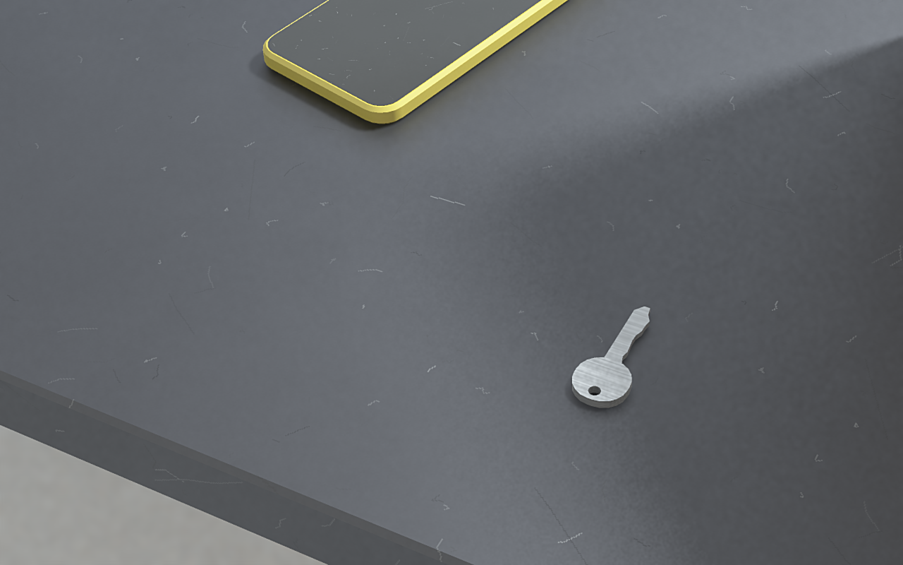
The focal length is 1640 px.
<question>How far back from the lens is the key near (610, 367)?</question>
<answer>Measured from the camera, the key near (610, 367) is 51.5 centimeters away.</answer>
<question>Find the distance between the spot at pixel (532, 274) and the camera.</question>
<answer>The distance from the camera to the spot at pixel (532, 274) is 55.1 centimeters.</answer>
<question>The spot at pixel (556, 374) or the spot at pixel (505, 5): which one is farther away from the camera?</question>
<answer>Between the spot at pixel (556, 374) and the spot at pixel (505, 5), the more distant from the lens is the spot at pixel (505, 5).</answer>
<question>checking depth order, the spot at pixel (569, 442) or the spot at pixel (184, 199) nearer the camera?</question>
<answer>Comparing how far the spot at pixel (569, 442) and the spot at pixel (184, 199) are from the camera, the nearer is the spot at pixel (569, 442).</answer>
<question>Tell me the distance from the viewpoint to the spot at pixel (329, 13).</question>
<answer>Measured from the camera, the spot at pixel (329, 13) is 65.2 centimeters away.</answer>
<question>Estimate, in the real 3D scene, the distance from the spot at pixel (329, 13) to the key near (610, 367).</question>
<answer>The actual distance between the spot at pixel (329, 13) and the key near (610, 367) is close to 21.5 centimeters.</answer>
